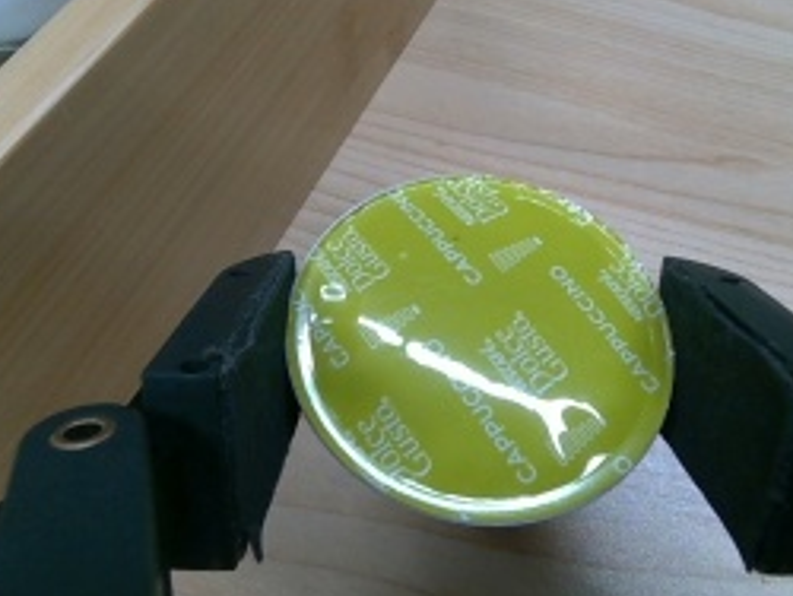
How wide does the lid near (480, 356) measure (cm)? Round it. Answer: 5 cm
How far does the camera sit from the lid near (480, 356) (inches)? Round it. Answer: 3 in
